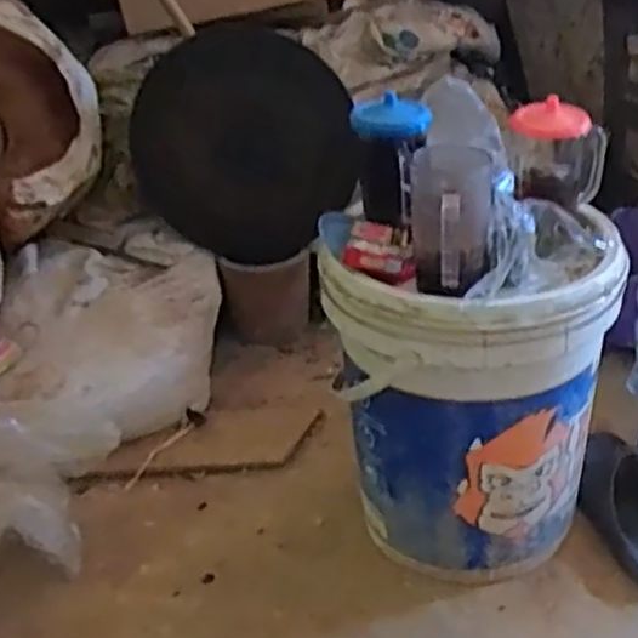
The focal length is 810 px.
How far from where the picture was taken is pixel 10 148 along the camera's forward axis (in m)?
1.40

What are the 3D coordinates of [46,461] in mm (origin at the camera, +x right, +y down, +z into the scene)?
(-306, 169, 1011)

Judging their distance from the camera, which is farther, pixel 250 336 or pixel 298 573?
pixel 250 336

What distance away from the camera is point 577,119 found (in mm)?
763

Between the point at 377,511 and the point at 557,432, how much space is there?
22.6 cm

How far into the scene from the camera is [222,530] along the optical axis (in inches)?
39.47

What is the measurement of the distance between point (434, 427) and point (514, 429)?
7.9 cm

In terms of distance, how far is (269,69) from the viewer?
120.6 centimetres

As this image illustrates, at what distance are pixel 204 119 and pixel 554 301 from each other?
0.70 metres

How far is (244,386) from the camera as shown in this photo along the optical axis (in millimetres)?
1235

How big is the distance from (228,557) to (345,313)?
1.225ft

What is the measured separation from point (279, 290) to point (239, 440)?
1.010 feet

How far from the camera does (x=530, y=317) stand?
0.69 meters

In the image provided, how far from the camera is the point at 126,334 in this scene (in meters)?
1.18

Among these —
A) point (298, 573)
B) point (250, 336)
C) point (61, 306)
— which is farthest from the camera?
point (250, 336)

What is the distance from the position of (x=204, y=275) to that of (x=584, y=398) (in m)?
0.65

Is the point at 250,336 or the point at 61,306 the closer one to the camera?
the point at 61,306

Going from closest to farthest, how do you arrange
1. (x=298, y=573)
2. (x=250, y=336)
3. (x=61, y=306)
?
(x=298, y=573)
(x=61, y=306)
(x=250, y=336)

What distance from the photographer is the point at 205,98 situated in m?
1.22

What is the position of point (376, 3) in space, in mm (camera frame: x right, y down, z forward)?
(108, -543, 1428)

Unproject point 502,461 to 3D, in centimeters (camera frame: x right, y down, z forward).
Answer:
(18.5, 14.3, 78.6)

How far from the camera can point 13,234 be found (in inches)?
48.48
